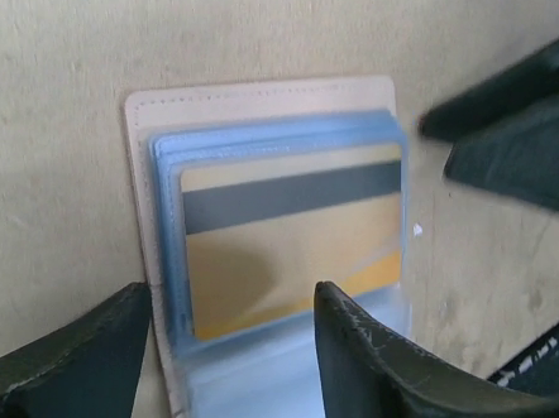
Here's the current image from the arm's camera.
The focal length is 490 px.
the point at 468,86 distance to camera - 22.1 cm.
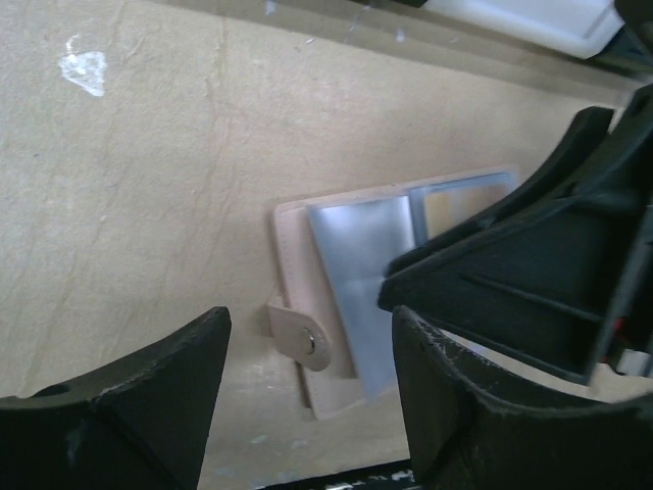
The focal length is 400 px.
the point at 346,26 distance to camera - 19.9 cm.
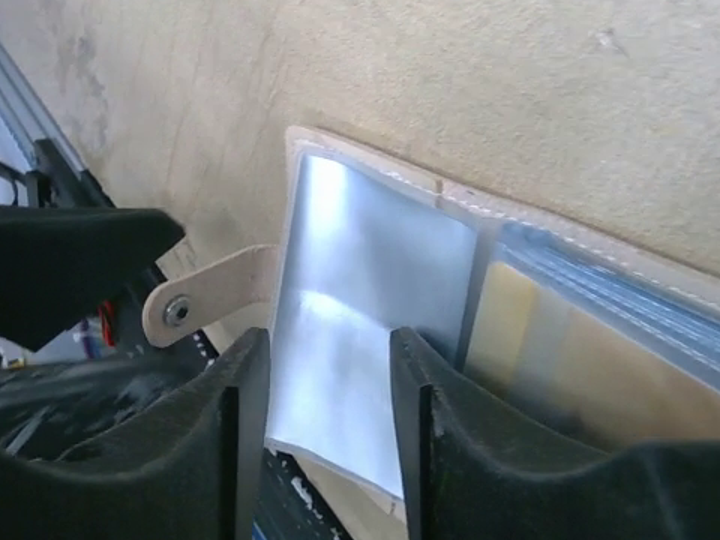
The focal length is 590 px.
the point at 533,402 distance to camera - 13.2 cm.
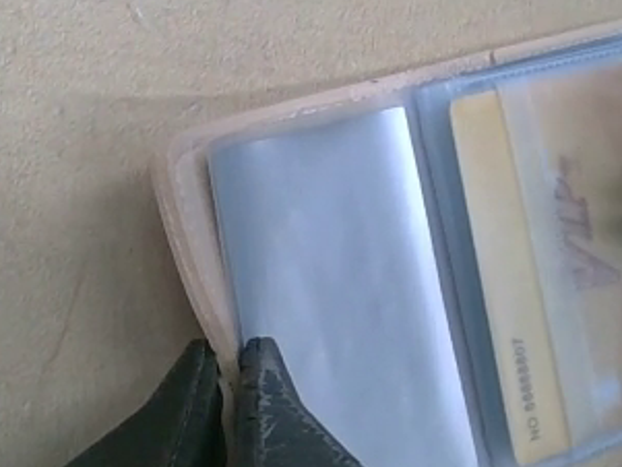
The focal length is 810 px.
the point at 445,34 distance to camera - 19.0 cm.
